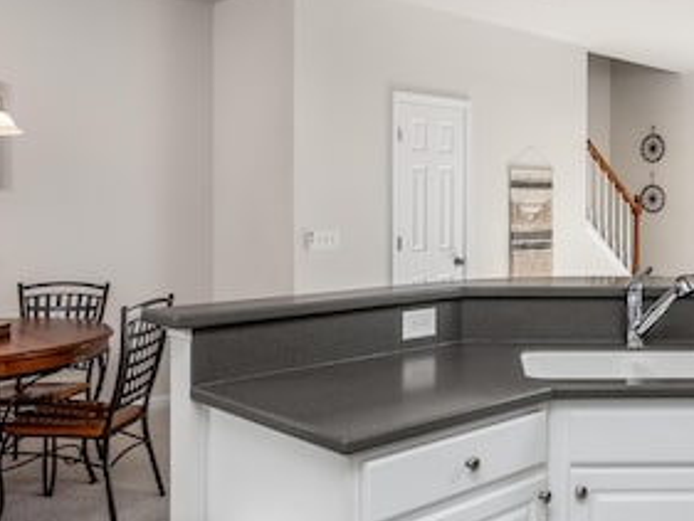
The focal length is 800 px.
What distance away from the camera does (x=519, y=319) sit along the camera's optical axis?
2.61 m

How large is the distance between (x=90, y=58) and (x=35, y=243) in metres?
1.19

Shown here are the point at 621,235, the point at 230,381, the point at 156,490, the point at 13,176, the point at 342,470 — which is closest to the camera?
the point at 342,470

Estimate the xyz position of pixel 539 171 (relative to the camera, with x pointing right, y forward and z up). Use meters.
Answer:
(1.59, 6.35, 0.73)

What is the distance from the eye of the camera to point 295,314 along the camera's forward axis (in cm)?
226

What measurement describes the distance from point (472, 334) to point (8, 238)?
3476 millimetres

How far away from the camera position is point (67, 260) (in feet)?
17.6

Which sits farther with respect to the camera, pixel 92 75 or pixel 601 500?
pixel 92 75

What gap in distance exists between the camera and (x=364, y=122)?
209 inches

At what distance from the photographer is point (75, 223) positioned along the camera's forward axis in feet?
17.7

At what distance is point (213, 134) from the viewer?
18.9 feet

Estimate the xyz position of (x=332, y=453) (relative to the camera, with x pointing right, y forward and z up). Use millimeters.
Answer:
(-19, 1680, -389)

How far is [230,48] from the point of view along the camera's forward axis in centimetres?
558

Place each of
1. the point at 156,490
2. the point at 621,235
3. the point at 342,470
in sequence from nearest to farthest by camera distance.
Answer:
1. the point at 342,470
2. the point at 156,490
3. the point at 621,235

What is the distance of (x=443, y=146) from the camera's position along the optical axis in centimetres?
575

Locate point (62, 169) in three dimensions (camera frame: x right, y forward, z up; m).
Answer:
(-1.68, 5.32, 0.57)

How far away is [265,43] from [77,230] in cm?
165

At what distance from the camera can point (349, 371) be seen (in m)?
2.24

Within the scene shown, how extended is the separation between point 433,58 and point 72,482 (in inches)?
136

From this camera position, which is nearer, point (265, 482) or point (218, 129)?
point (265, 482)

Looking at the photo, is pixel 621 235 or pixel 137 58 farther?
pixel 621 235

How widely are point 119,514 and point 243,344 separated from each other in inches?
75.9

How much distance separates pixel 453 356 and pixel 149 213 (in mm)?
3634
